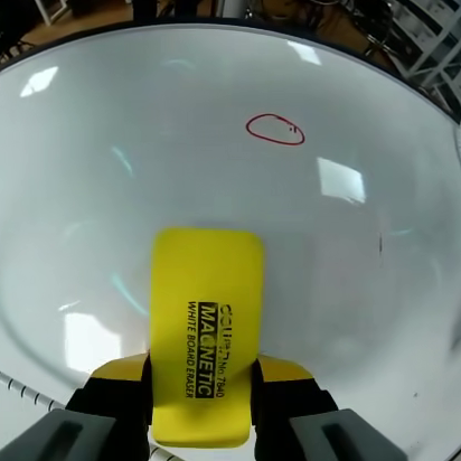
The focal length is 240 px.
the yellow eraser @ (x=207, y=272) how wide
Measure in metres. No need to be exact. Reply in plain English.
The real-world width of the yellow eraser @ (x=207, y=272) is close to 0.04 metres.
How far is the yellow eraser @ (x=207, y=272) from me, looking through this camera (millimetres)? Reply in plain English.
The estimated depth of the yellow eraser @ (x=207, y=272) from the camera is 95 millimetres.
